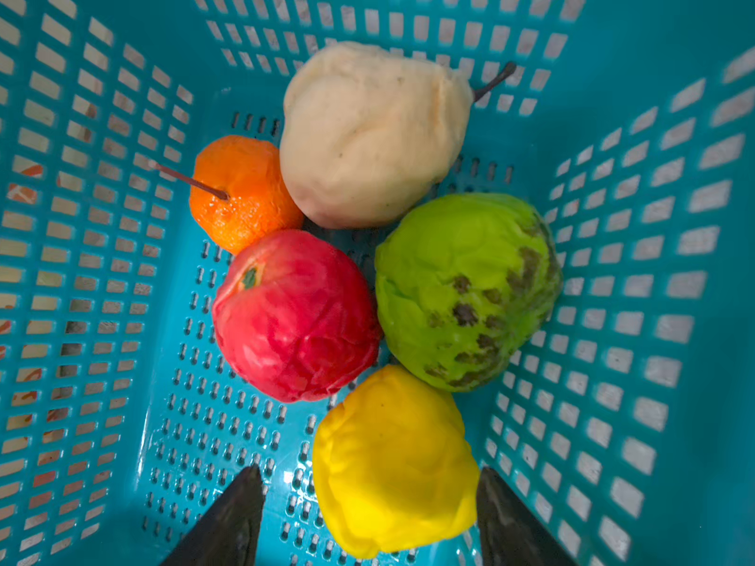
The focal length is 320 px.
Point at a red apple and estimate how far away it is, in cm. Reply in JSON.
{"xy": [299, 333], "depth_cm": 11.1}
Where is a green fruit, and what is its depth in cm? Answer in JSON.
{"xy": [469, 274], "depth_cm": 9.9}
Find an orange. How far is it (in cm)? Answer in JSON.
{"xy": [236, 166], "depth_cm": 14.4}
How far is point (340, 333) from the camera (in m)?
0.122
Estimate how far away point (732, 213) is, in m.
0.073
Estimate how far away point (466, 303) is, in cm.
10.0
